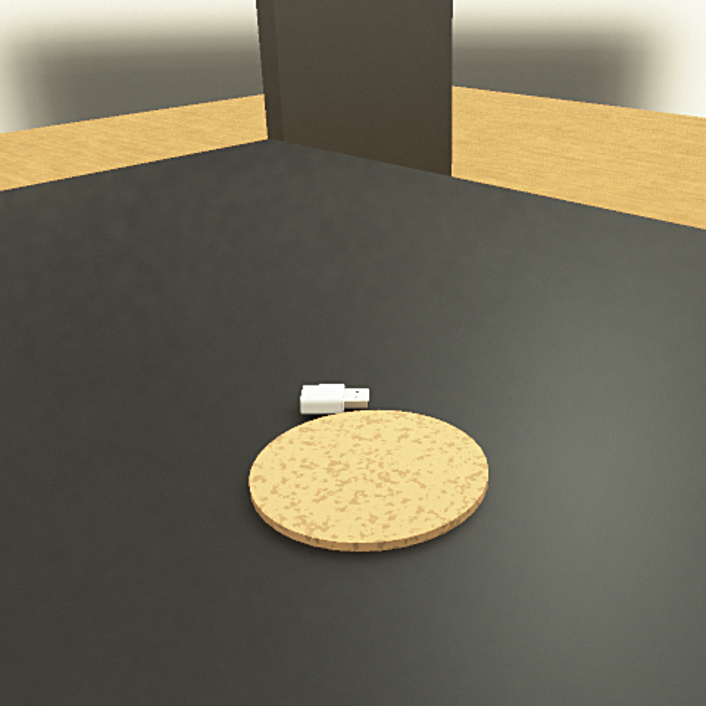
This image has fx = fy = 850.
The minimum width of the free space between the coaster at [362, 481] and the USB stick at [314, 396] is 0.004 m.
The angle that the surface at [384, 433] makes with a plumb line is 90°.
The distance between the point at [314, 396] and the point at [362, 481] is 0.072 m.
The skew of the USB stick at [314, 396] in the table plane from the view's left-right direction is 3°.
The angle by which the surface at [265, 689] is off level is 0°.
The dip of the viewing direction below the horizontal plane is 25°.
